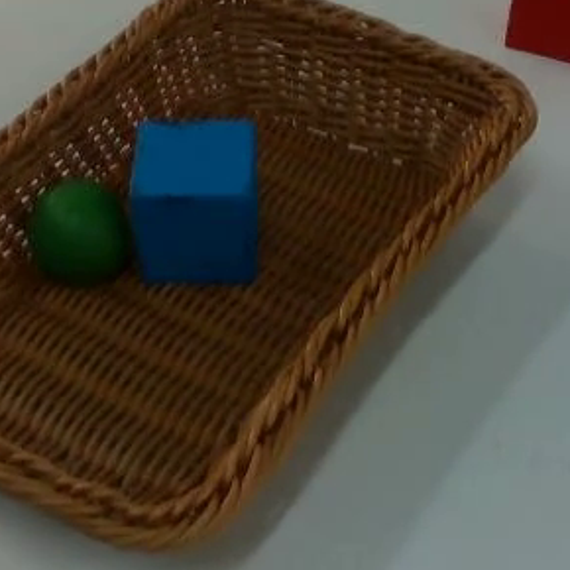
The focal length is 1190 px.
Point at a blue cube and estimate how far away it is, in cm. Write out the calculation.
Pixel: (191, 191)
Edge pixels: (193, 122), (193, 282)
Apparent span = 282 - 122 = 160 px
Physical span ≈ 6.8 cm
Distance from the camera = focal length * physical span / apparent span = 1190 * 6.8 / 160 = 50.6 cm
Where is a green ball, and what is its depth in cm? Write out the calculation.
Pixel: (79, 227)
Edge pixels: (79, 179), (79, 284)
Apparent span = 284 - 179 = 105 px
Physical span ≈ 4.4 cm
Distance from the camera = focal length * physical span / apparent span = 1190 * 4.4 / 105 = 49.9 cm
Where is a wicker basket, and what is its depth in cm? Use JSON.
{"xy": [130, 407], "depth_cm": 48.2}
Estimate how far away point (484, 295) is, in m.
0.54
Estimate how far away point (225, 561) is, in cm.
45.0
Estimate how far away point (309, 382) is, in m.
0.44
